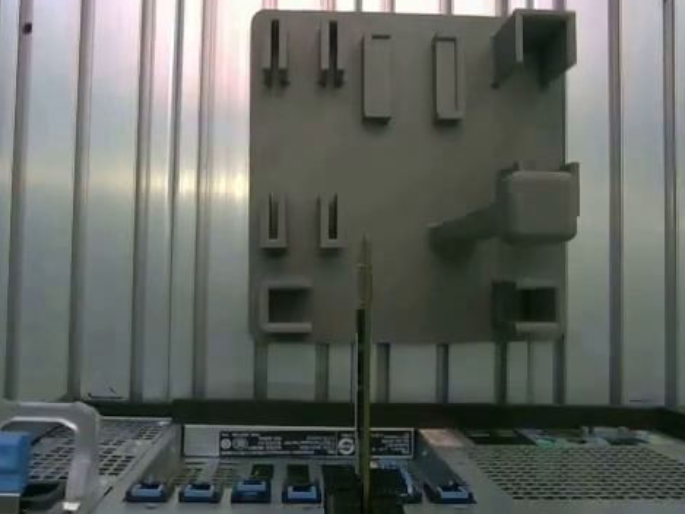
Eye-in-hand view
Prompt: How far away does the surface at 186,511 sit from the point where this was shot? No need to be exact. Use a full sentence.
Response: The surface at 186,511 has a depth from the camera of 21 cm.

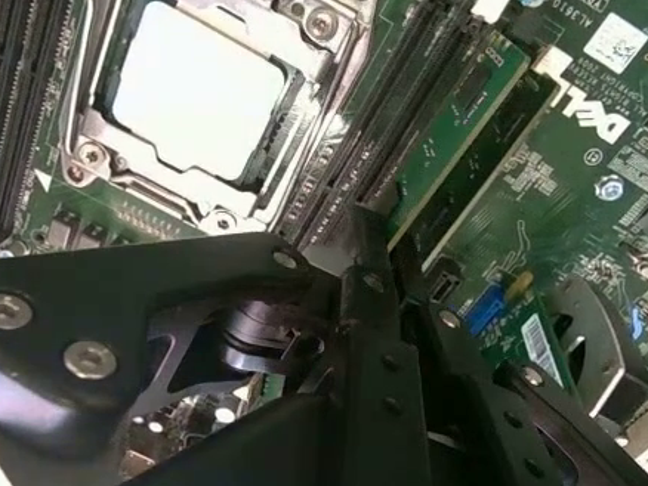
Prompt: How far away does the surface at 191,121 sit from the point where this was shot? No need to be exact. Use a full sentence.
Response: The surface at 191,121 has a depth from the camera of 18 cm.

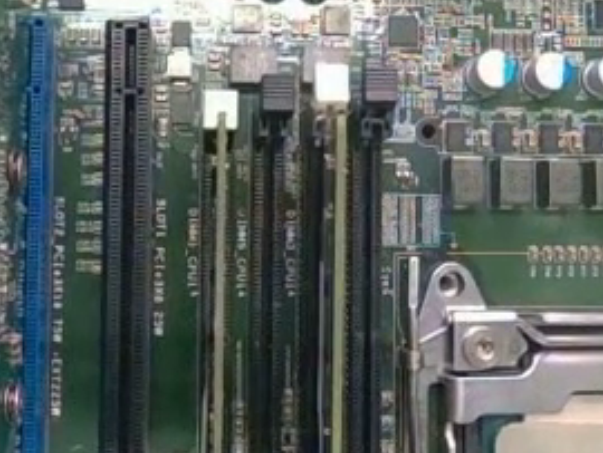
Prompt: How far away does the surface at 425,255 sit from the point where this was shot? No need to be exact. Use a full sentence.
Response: The surface at 425,255 has a depth from the camera of 19 cm.

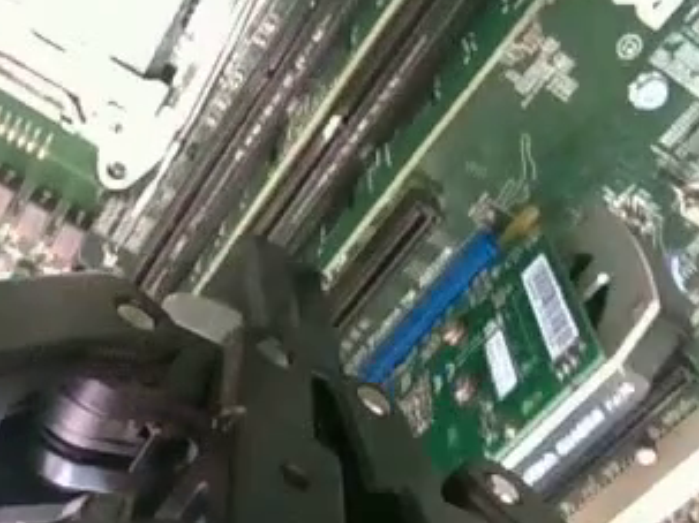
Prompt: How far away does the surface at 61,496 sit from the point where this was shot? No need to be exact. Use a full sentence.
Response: The surface at 61,496 has a depth from the camera of 10 cm.

